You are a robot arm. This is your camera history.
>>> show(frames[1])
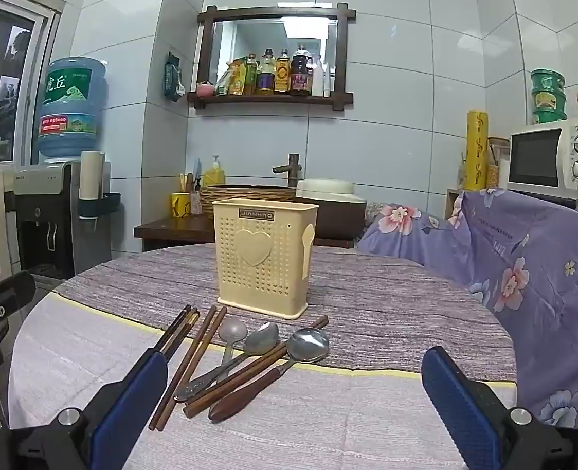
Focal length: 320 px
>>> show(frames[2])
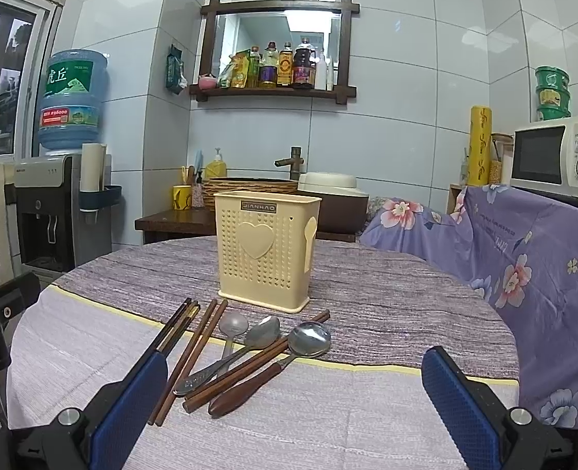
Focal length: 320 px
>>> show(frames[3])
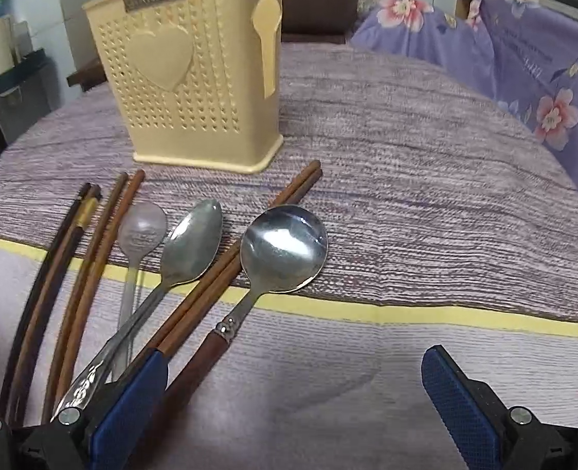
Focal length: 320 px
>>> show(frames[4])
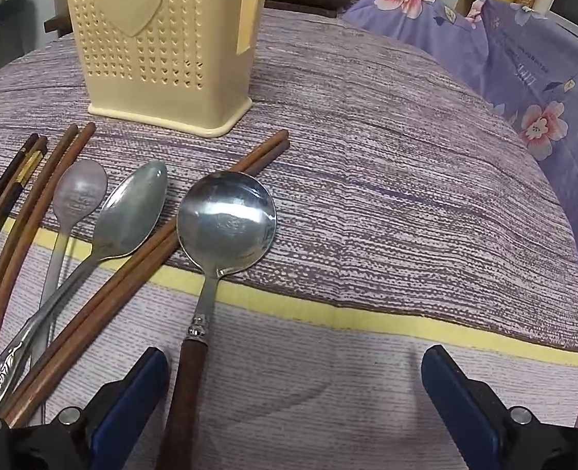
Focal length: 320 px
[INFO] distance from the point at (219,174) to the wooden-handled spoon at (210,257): 4 cm
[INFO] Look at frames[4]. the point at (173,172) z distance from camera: 18 cm
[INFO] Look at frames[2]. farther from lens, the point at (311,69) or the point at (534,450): the point at (311,69)
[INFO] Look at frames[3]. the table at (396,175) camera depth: 23 cm
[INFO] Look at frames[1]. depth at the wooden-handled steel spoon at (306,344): 33 cm
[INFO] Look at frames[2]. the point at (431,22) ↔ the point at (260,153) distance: 112 cm
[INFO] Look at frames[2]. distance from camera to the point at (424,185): 140 cm
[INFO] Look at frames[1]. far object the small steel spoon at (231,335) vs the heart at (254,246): the heart
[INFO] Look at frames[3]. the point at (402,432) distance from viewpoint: 11 cm
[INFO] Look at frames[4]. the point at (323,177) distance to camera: 19 cm
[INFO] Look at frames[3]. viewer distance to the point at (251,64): 18 cm
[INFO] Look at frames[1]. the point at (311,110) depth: 140 cm
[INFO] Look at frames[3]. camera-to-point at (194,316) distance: 15 cm
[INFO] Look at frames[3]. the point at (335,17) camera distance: 61 cm
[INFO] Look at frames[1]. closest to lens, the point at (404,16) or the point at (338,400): the point at (338,400)
